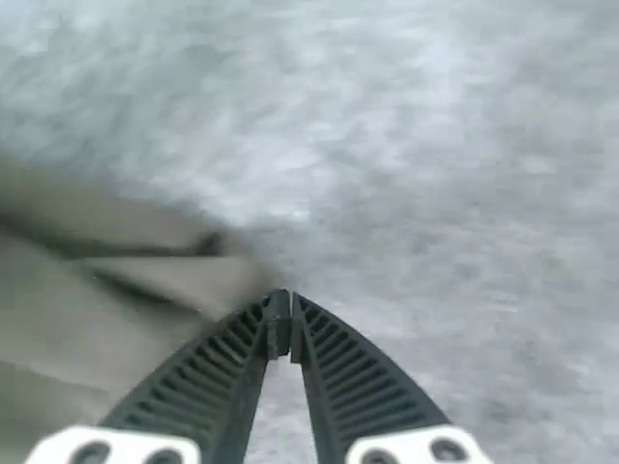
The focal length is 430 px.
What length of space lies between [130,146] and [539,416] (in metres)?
0.172

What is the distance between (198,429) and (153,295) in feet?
0.209

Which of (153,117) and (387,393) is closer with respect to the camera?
(387,393)

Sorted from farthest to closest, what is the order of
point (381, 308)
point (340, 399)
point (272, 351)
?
point (381, 308) > point (272, 351) > point (340, 399)

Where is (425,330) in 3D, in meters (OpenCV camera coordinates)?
(0.037, 0.034, 0.153)

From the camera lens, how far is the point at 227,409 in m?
0.085

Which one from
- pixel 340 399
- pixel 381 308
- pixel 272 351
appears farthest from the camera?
pixel 381 308

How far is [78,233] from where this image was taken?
13.0 cm

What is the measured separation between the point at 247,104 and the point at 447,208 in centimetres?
7.1

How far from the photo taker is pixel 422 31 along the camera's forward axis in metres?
0.128

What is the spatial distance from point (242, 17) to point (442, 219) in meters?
0.087

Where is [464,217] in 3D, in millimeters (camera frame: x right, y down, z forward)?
(48, -5, 144)

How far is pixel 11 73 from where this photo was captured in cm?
12.5

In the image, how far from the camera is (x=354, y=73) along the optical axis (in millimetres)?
130

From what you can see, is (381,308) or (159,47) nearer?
(159,47)

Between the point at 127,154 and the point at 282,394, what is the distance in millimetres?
97

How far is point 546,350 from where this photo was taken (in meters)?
0.157

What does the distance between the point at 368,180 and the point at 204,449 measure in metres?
0.091

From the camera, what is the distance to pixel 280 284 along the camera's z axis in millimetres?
146

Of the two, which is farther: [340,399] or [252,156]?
[252,156]

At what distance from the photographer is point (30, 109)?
0.128 meters

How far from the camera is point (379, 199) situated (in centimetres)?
14.1

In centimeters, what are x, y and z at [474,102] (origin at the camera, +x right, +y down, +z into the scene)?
(4.8, -4.0, 13.4)
